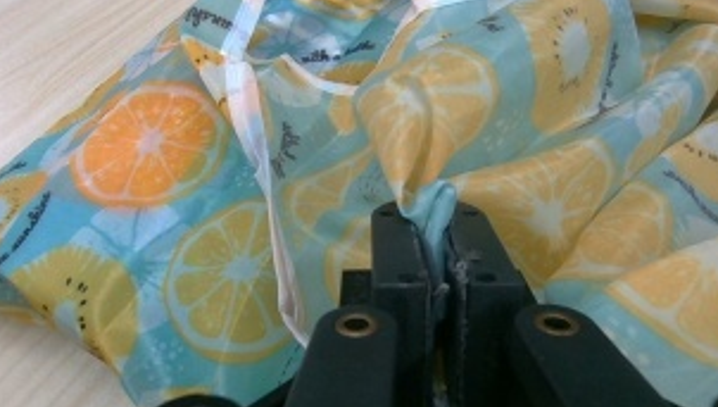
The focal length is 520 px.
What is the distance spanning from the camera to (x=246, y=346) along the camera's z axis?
0.147 metres

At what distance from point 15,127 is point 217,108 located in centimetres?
11.8

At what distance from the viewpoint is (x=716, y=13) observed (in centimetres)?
17.5

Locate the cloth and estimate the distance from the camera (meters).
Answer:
(545, 98), 0.143 meters

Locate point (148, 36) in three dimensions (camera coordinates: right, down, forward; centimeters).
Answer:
(-10.8, -8.6, 27.0)

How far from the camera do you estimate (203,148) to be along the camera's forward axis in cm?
18.0

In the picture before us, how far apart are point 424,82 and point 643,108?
0.254 ft

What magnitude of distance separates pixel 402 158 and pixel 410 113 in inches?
0.46

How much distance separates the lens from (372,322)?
72 mm

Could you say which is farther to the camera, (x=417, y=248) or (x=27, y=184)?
(x=27, y=184)

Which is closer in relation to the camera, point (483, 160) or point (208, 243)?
point (483, 160)

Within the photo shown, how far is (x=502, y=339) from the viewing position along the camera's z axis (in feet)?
0.246

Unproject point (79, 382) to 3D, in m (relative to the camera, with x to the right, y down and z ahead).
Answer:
(-0.099, 0.063, 0.186)

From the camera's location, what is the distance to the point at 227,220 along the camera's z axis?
6.61 inches

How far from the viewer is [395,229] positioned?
0.096 meters

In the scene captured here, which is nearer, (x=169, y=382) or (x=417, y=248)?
(x=417, y=248)

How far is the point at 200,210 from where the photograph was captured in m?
0.171
